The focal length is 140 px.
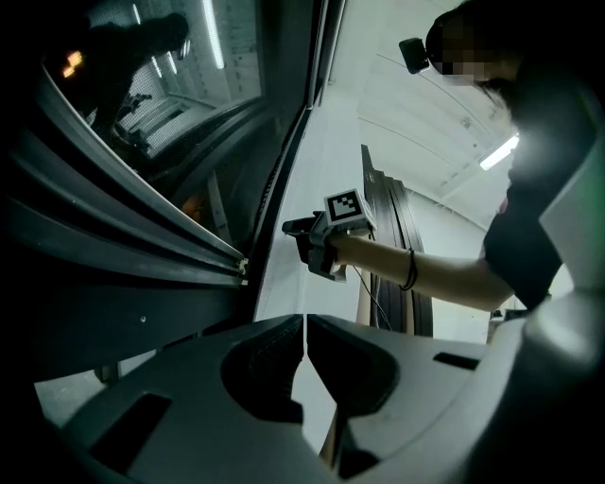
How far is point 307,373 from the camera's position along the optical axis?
0.891 ft

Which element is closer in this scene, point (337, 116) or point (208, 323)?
point (208, 323)

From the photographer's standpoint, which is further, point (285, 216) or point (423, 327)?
point (423, 327)

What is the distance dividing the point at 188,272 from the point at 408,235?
83.8cm

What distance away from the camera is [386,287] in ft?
1.727

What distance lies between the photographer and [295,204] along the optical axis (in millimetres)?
412

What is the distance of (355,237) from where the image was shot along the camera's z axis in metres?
0.245

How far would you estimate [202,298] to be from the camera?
168 millimetres

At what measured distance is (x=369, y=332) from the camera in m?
0.065

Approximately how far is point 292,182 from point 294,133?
21.7 centimetres

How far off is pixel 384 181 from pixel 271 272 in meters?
0.797

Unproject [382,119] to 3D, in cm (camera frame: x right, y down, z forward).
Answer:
(89.6, -139.4, 119.0)

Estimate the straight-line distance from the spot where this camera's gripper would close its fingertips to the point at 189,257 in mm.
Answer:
130

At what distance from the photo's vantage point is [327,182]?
0.452 meters

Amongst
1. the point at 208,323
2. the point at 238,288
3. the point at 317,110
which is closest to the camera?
the point at 208,323

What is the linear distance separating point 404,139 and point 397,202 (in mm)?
1436

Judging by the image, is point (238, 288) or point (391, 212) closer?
point (238, 288)

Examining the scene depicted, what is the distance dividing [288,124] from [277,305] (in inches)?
22.36

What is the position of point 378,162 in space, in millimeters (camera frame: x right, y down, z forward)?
(1082, -1154, 1750)

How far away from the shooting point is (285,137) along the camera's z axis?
410mm

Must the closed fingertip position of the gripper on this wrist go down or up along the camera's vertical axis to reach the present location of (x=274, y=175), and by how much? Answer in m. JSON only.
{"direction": "up", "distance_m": 0.236}

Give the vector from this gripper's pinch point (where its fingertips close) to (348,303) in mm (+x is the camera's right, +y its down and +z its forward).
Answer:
(110, 108, 236)

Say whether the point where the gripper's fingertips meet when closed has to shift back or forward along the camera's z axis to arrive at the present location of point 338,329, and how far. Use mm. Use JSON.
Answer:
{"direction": "back", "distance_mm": 37}

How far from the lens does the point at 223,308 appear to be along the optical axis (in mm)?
235

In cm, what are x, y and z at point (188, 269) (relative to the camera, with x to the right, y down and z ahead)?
(-11.7, 2.8, 12.2)

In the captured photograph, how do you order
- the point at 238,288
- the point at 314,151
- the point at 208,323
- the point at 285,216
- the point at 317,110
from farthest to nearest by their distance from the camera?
the point at 317,110 → the point at 314,151 → the point at 285,216 → the point at 238,288 → the point at 208,323

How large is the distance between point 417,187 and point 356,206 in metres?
2.563
